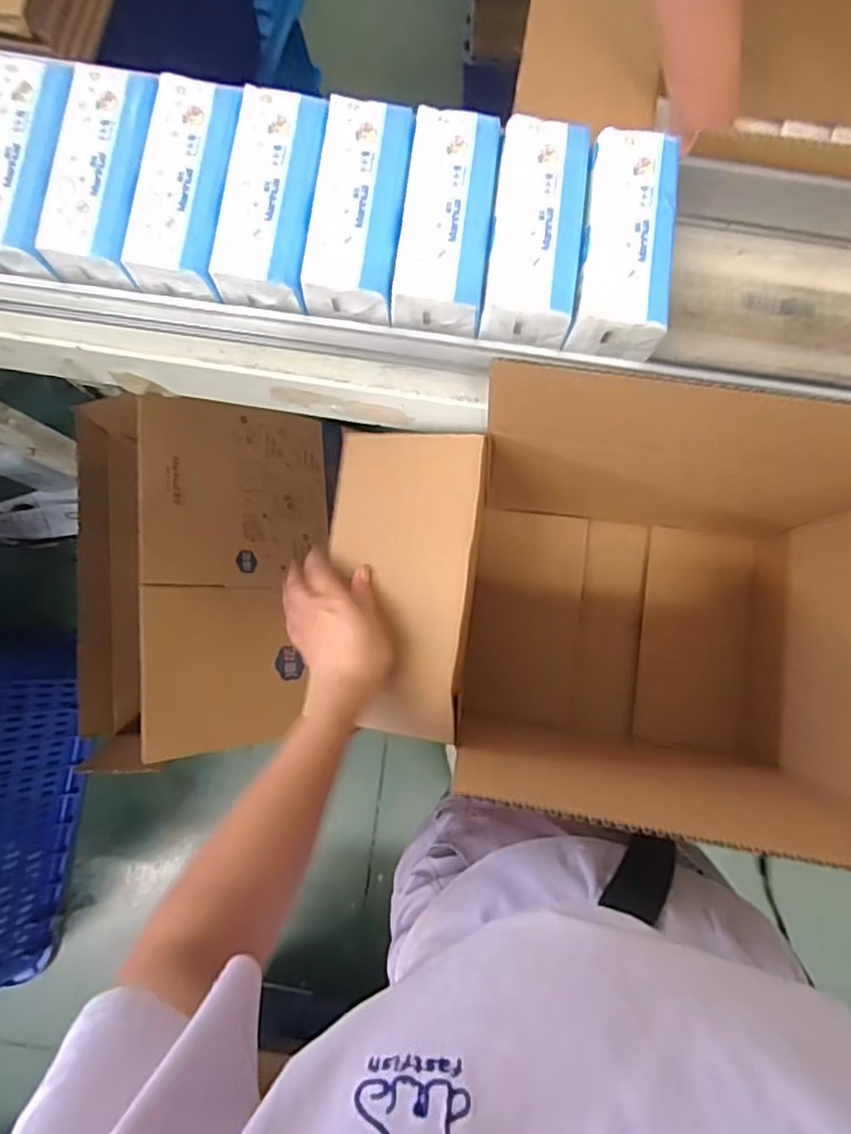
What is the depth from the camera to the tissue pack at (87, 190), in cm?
43.5
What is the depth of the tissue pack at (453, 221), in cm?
43.6
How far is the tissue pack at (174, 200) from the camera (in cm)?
43.4
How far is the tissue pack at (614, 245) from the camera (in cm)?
43.5
